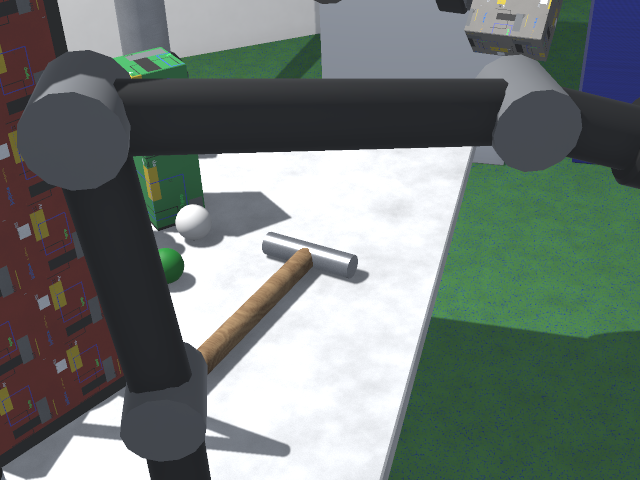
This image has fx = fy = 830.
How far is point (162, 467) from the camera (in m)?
0.551
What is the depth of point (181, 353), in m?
0.516
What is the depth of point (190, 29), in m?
3.238
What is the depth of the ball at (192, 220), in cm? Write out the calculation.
Physical size ~ 4.1 cm
Opposite edges: (185, 206), (201, 237)
Size in pixels = sqrt((201 - 185)**2 + (237 - 206)**2) = 35 px
Depth = focal length * physical size / size in pixels = 830 * 4.1 / 35 = 97.2 cm
